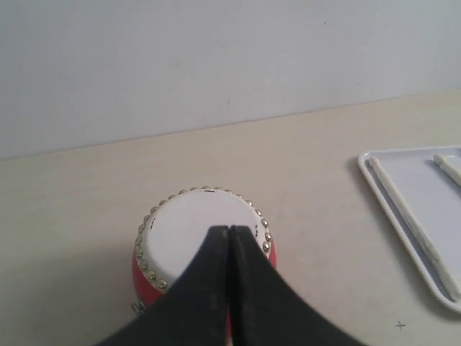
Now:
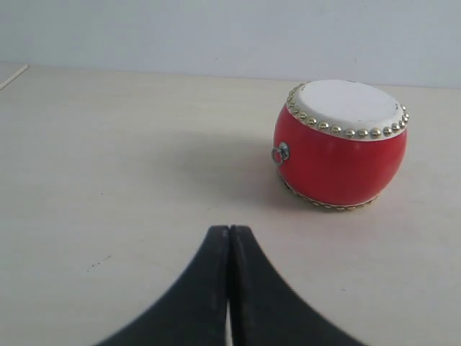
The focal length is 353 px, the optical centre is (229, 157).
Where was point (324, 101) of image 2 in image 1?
[176, 245]
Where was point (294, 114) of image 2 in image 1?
[144, 272]
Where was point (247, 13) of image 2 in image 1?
[93, 80]
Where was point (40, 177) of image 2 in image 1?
out of view
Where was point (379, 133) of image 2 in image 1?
hidden
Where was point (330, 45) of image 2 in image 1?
[199, 95]
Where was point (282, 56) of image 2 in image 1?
[149, 115]
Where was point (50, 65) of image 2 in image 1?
out of view
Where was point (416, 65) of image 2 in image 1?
[290, 98]
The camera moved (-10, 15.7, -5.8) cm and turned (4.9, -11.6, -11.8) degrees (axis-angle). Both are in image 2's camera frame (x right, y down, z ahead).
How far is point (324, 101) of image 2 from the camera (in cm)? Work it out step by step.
Same point in image 1: (176, 245)
Lens distortion: small
Without the rotation = (176, 245) rotated by (-4.9, 11.6, 11.8) degrees = (227, 271)
Parallax in y = 271 - 101 = 170 px
Pixels from centre = 271 - 157 = 114 px
Depth = (focal length · move down - pixels from centre · move ahead) / parallax = (353 · 15.7 - 114 · (-5.8)) / 170 = (5542.1 - (-661.2)) / 170 = 6203.3 / 170 = 36.5 cm
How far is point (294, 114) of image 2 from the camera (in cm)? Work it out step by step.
Same point in image 1: (144, 272)
Lens distortion: small
Without the rotation = (144, 272) rotated by (-4.9, 11.6, 11.8) degrees = (191, 289)
Parallax in y = 289 - 114 = 175 px
Pixels from centre = 289 - 157 = 132 px
Depth = (focal length · move down - pixels from centre · move ahead) / parallax = (353 · 15.7 - 132 · (-5.8)) / 175 = (5542.1 - (-765.6)) / 175 = 6307.7 / 175 = 36.0 cm
